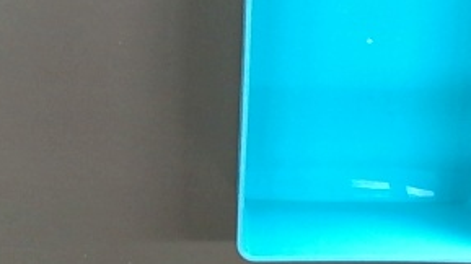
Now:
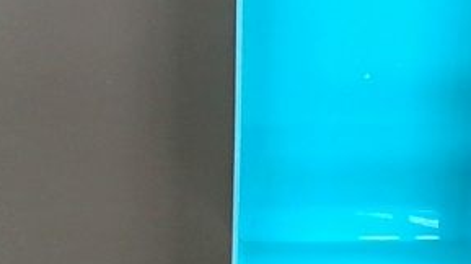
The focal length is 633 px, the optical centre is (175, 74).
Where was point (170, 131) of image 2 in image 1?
[179, 92]
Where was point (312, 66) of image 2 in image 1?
[317, 30]
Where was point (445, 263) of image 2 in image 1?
[441, 221]
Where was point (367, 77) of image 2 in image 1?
[370, 42]
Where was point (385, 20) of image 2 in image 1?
out of view
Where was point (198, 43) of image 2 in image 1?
[207, 7]
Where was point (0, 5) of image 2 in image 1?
out of view
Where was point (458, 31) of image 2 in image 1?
out of view
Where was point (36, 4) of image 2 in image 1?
out of view
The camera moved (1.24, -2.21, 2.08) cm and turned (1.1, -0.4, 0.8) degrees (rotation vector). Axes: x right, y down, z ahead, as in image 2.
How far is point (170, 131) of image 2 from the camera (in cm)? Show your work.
Same point in image 1: (179, 92)
Lens distortion: small
Without the rotation = (179, 92) rotated by (-1.1, 0.4, -0.8) degrees = (184, 104)
Parallax in y = 104 - 131 = -27 px
Pixels from centre = 104 - 74 = 30 px
Depth = (focal length * move down - pixels from centre * move ahead) / parallax = (633 * (-2.21) - 30 * 2.08) / (-27) = (-1398.93 - 62.4) / (-27) = -1461.33 / (-27) = 54.1 cm
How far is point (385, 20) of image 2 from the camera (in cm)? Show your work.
Same point in image 1: out of view, so can't triangulate
Depth by eye ≈ 52.8 cm
